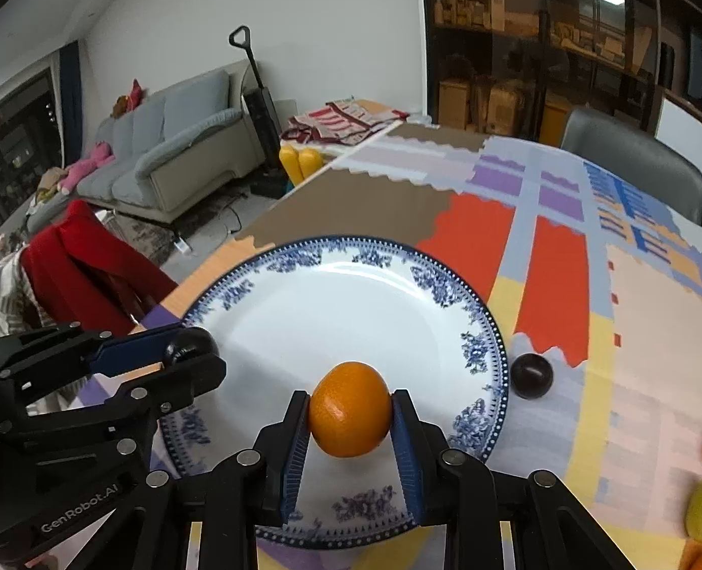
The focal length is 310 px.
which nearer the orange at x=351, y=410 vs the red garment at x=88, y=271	the orange
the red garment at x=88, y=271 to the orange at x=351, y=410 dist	43.8 cm
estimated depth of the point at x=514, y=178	35.3 cm
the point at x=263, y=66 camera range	152.9 cm
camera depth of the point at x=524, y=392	15.2 cm
